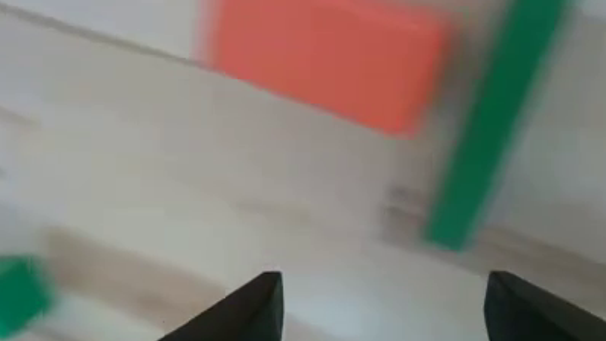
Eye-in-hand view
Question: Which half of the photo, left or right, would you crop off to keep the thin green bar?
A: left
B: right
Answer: A: left

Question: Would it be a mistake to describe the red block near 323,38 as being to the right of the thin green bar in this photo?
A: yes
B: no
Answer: A: yes

